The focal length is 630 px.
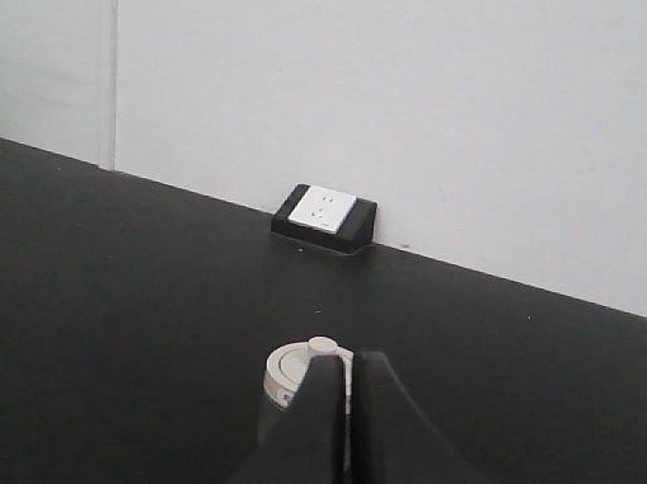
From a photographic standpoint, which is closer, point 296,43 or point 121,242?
point 121,242

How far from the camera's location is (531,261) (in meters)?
0.934

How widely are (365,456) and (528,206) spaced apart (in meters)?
0.882

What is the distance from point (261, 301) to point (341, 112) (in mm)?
394

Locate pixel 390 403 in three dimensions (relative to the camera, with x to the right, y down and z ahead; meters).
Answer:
(0.010, 0.025, 0.097)

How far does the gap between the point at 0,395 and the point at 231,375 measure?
196 millimetres

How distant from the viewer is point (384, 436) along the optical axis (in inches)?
3.45

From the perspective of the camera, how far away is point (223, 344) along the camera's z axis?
2.179 feet

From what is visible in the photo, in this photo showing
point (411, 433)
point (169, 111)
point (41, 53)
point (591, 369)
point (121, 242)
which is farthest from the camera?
point (41, 53)

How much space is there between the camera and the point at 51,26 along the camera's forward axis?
1.269m

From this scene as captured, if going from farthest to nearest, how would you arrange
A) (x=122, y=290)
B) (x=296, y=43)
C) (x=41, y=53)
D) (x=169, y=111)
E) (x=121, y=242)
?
(x=41, y=53) > (x=169, y=111) > (x=296, y=43) > (x=121, y=242) > (x=122, y=290)

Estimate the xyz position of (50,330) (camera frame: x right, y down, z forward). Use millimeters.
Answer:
(-277, 90, 651)

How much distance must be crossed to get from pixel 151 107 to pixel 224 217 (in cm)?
29.4

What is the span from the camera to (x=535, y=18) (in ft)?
2.794

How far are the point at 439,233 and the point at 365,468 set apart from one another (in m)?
0.926

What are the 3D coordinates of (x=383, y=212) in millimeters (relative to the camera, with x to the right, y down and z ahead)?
(99, -48, 1031)

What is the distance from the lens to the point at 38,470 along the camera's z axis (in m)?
0.461

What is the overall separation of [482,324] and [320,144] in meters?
0.432

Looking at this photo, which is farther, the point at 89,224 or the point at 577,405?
the point at 89,224

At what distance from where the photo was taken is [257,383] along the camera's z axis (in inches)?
23.82

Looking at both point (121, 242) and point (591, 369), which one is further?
point (121, 242)

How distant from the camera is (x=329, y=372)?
0.363 feet

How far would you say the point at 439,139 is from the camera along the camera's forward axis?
3.134 ft
